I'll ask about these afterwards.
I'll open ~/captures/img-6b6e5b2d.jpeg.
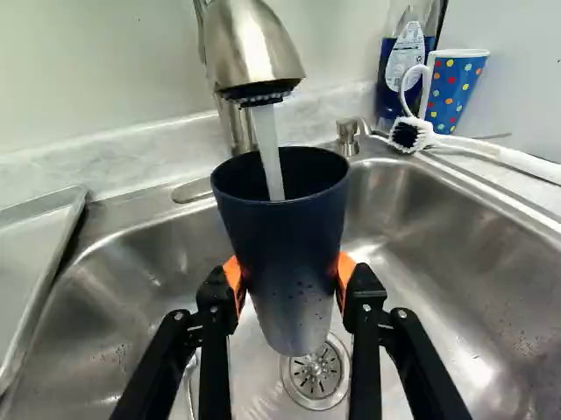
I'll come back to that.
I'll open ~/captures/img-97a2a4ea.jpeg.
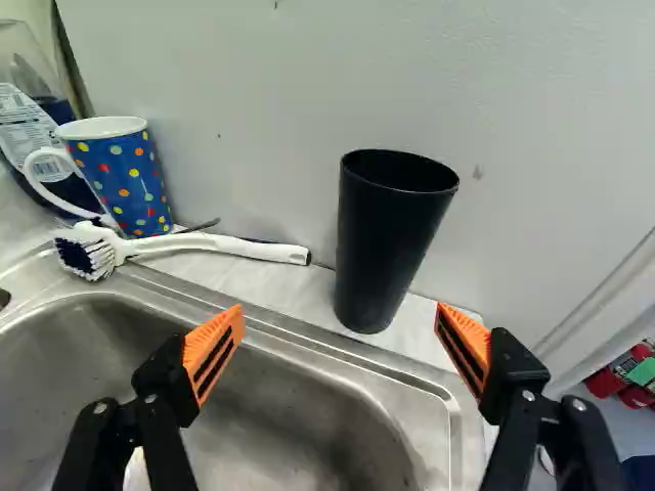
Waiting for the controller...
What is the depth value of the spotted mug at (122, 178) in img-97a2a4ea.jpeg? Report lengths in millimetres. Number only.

280

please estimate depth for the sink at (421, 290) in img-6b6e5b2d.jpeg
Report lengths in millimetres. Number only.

380

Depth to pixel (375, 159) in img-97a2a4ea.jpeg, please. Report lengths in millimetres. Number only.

218

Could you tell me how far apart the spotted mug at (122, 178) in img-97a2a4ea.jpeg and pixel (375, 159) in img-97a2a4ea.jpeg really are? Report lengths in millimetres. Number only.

289

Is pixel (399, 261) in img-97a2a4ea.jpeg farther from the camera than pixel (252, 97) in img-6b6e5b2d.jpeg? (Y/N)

Y

